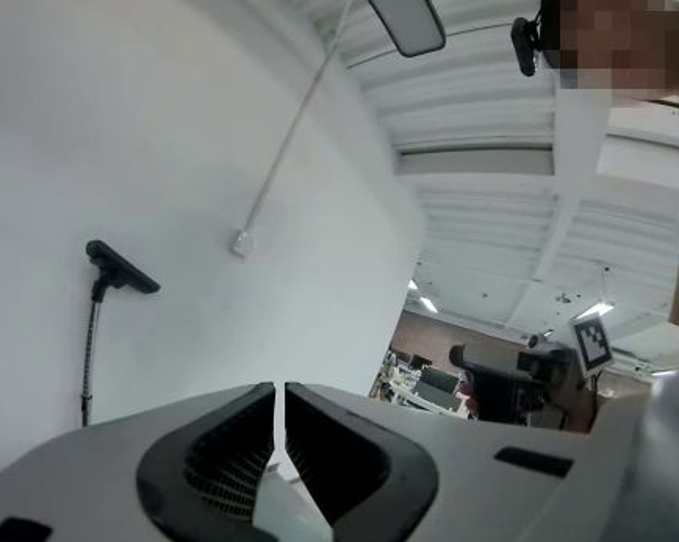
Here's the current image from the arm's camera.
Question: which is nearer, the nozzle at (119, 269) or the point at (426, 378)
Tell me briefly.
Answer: The closer one is the nozzle at (119, 269).

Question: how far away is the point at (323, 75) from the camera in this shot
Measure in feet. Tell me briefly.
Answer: Its depth is about 3.5 feet.

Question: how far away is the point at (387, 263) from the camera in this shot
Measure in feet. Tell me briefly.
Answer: The camera is 6.2 feet from the point at (387, 263).

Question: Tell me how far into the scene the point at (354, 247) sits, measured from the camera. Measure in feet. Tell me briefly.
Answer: 4.9 feet or so.

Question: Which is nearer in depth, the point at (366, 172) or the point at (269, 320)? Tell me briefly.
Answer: The closer one is the point at (269, 320).

